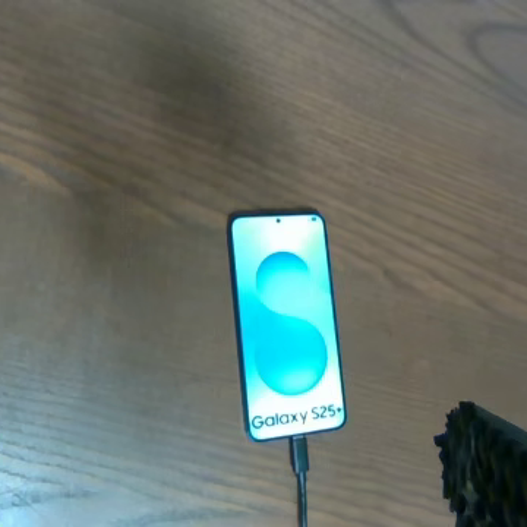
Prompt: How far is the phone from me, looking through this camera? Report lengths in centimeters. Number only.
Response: 34.4

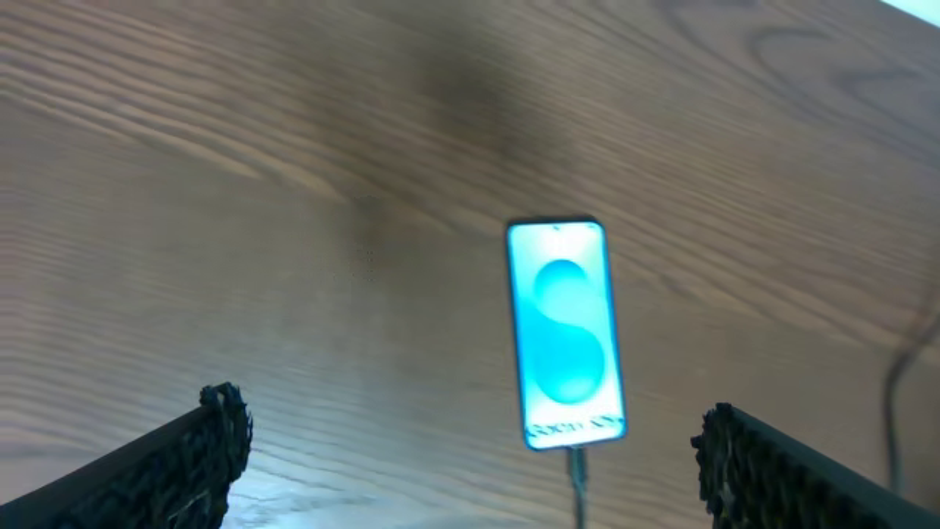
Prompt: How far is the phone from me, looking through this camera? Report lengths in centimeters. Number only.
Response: 33.0

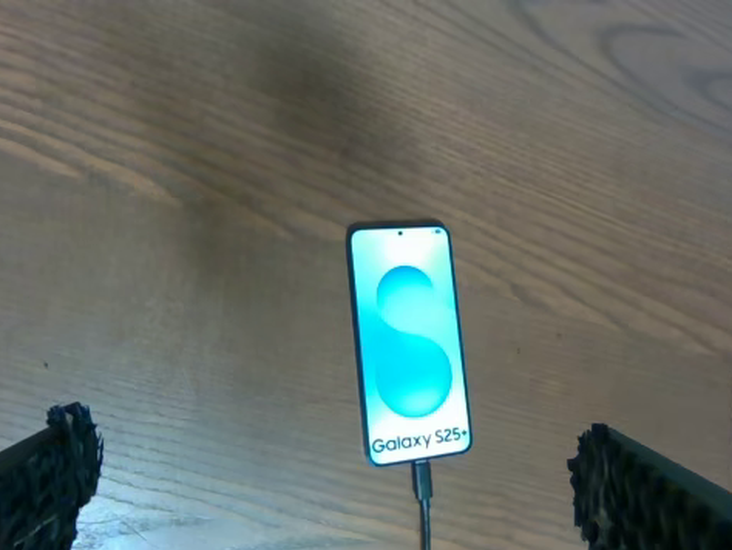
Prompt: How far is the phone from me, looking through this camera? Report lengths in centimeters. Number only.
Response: 34.5

